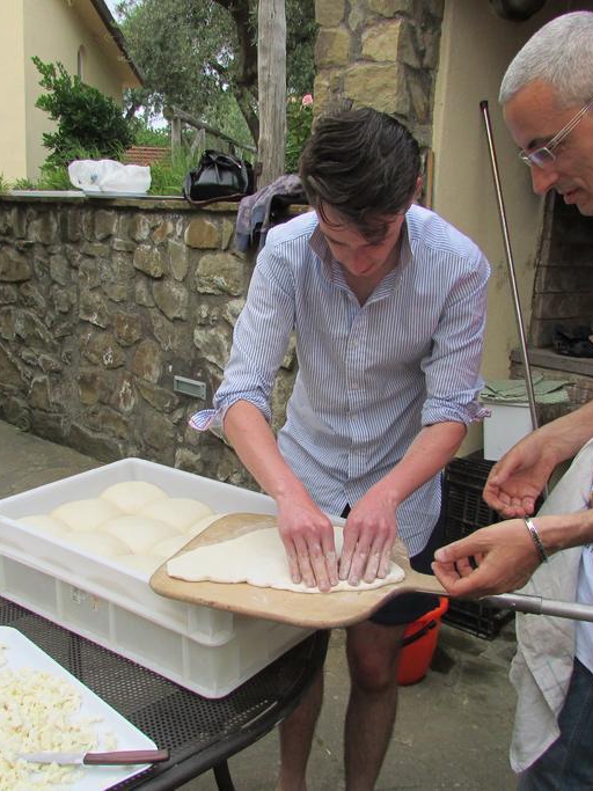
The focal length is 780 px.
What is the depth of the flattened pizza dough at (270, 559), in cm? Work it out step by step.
Opposite edges: (170, 558), (403, 579)
Real size: about 38.9 cm
Size in pixels = sqrt((403 - 170)^2 + (579 - 558)^2) = 234 px
Distance from the camera = focal length * real size / size in pixels = 780 * 38.9 / 234 = 129.7 cm
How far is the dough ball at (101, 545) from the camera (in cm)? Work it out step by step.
Opposite edges: (67, 533), (130, 552)
Real size: about 12.2 cm
Size in pixels = sqrt((130 - 67)^2 + (552 - 533)^2) = 66 px
Distance from the camera = focal length * real size / size in pixels = 780 * 12.2 / 66 = 144.2 cm
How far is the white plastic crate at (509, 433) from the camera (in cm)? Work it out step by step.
Opposite edges: (498, 402), (498, 460)
Real size: about 24.7 cm
Size in pixels = 460 - 402 = 58 px
Distance from the camera = focal length * real size / size in pixels = 780 * 24.7 / 58 = 332.2 cm
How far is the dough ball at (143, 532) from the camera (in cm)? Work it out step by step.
Opposite edges: (104, 523), (174, 537)
Real size: about 14.0 cm
Size in pixels = sqrt((174 - 104)^2 + (537 - 523)^2) = 71 px
Distance from the camera = focal length * real size / size in pixels = 780 * 14.0 / 71 = 153.8 cm
